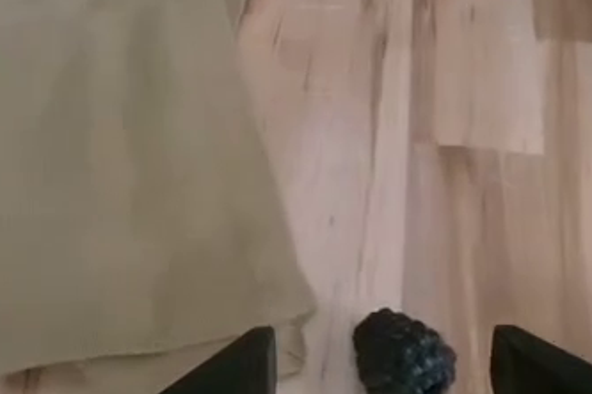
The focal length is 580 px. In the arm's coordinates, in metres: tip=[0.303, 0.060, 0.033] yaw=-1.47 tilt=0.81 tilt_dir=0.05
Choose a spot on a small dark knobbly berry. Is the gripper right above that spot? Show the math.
Small dark knobbly berry: pixel (404, 362)
Going straight down, the gripper lands at: (375, 385)
Error right in the picture ≈ 0.006 m
Error up in the picture ≈ 0.004 m
Picture right, in the arm's axes = (cos(yaw), sin(yaw)) = (cos(-1.47), sin(-1.47)) = (0.101, -0.995)
Picture up, in the arm's axes = (-sin(yaw), cos(yaw)) = (0.995, 0.101)
Move = error right * picture right + error up * picture up = 0.006 * (0.101, -0.995) + 0.004 * (0.995, 0.101) = (0.005, -0.006) m
Target = tip + move = (0.303, 0.060) + (0.005, -0.006) = (0.308, 0.054) m
Length of the move = sqrt(0.005^2 + (-0.006)^2) = 0.008 m
Lined up (within 0.02 m)? 0.008 < 0.02, so yes
